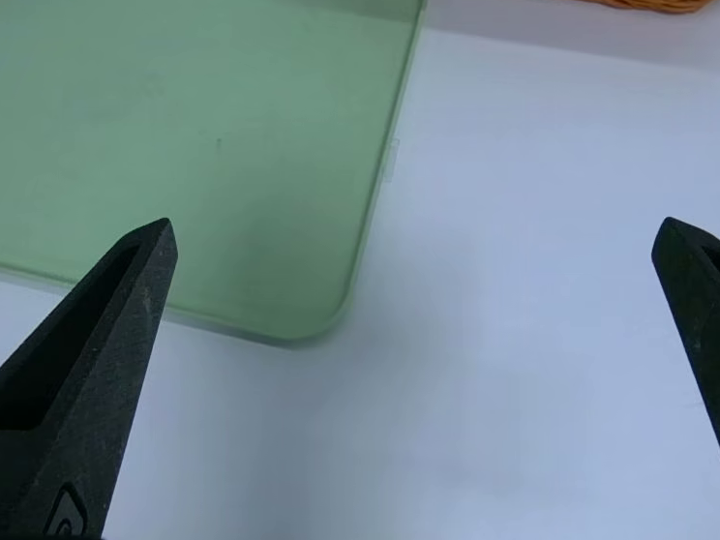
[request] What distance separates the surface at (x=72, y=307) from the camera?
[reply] The camera is 0.09 m from the surface at (x=72, y=307).
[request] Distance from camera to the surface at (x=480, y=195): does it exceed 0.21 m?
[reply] Yes
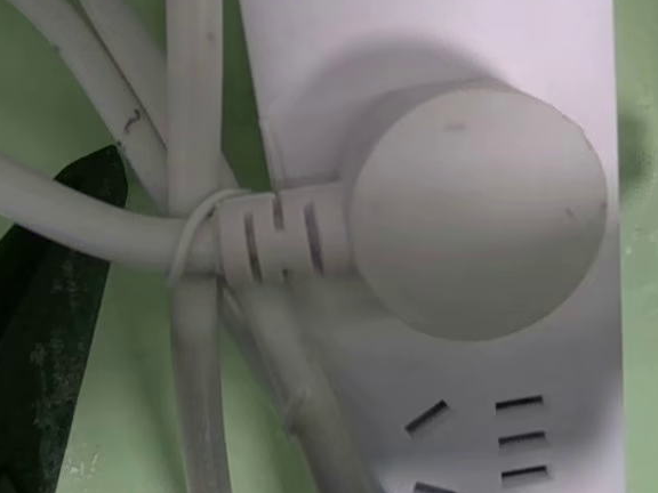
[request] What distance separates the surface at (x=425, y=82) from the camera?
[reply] The camera is 0.09 m from the surface at (x=425, y=82).
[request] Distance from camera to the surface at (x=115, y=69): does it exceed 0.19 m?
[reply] No
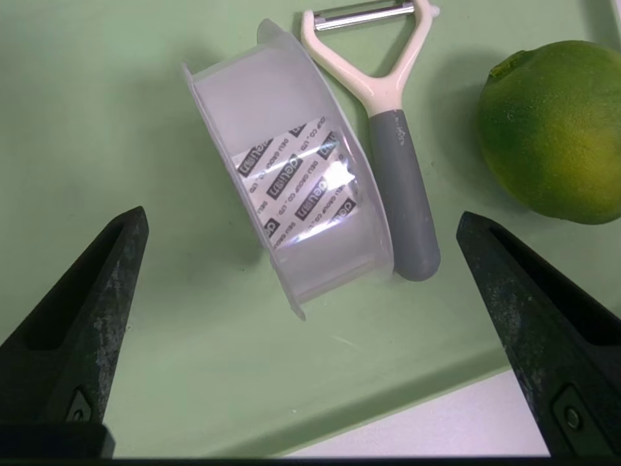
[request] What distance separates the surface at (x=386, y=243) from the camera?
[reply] The camera is 0.14 m from the surface at (x=386, y=243).
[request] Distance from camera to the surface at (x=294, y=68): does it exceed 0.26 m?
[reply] No
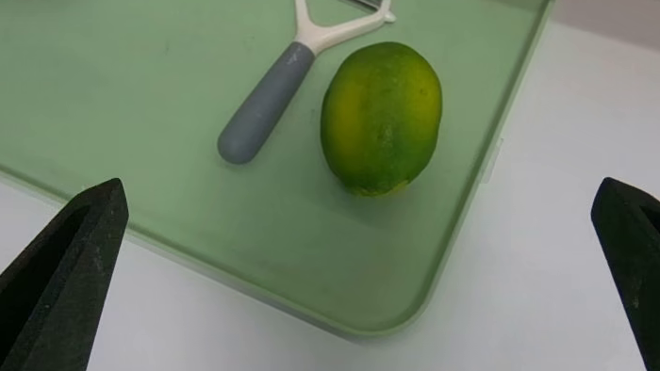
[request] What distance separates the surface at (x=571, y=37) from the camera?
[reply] The camera is 0.38 m from the surface at (x=571, y=37).
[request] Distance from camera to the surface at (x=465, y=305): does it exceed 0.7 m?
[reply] No
